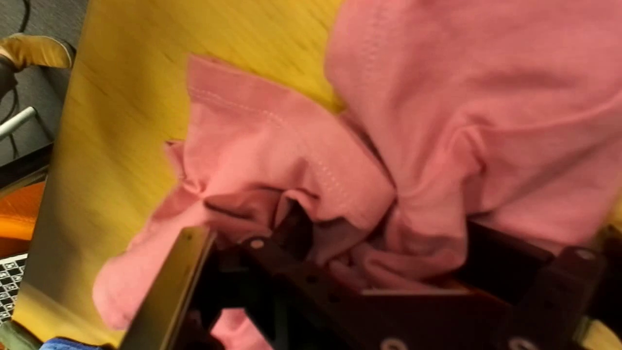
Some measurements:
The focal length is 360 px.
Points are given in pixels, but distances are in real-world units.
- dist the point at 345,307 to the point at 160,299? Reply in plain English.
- roughly 4.6cm
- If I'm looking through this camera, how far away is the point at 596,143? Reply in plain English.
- The depth is 10.6cm.
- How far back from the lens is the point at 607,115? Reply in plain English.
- Depth: 10.1cm.
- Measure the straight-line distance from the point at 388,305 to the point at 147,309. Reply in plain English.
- It comes to 5.8cm.
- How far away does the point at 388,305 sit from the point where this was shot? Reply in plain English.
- 8.7cm, roughly.
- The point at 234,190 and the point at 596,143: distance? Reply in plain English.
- Close to 12.5cm.
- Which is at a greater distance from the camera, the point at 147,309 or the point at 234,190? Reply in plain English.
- The point at 234,190 is deeper.
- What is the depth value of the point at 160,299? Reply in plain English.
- It's roughly 9.0cm from the lens.
